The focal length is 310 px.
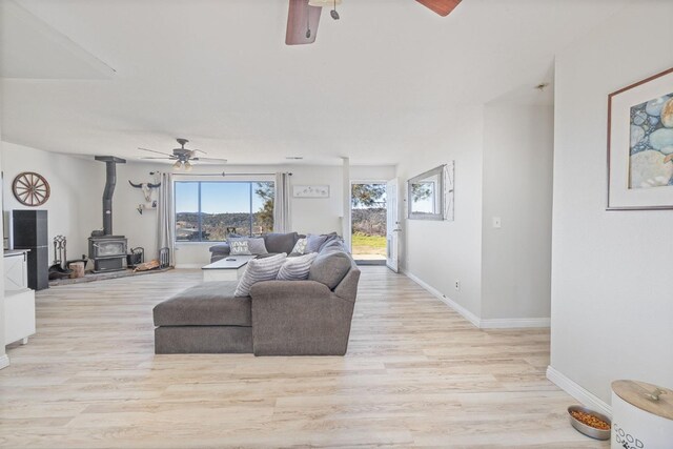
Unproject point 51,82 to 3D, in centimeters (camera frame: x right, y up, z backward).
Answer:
(-261, 130, -282)

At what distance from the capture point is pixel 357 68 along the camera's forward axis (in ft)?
8.28

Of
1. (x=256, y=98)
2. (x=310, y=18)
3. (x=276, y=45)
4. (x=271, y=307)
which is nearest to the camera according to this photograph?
(x=310, y=18)

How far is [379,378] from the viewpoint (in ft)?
7.59

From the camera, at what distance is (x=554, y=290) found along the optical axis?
7.50ft

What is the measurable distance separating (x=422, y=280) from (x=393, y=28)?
13.6 feet

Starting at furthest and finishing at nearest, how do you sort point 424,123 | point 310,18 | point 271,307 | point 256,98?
point 424,123
point 256,98
point 271,307
point 310,18

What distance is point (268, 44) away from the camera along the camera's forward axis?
2188 mm

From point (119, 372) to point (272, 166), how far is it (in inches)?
221

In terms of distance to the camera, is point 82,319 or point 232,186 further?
point 232,186

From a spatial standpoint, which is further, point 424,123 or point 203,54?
point 424,123

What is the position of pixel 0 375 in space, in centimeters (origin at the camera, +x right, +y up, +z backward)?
(-255, -115, -234)

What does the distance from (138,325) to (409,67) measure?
3770 mm

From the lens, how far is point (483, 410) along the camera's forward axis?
1.94 meters

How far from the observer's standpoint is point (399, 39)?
6.89ft

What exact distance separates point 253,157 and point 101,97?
327 cm

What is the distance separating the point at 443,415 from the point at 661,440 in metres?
0.97

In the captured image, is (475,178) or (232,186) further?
(232,186)

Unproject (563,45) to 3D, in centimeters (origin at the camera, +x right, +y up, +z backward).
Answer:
(158, 124, -215)

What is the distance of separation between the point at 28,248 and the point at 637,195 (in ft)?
24.1

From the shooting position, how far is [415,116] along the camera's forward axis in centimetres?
380

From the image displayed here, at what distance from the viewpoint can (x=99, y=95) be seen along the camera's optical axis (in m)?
3.11

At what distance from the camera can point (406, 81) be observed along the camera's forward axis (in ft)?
9.09
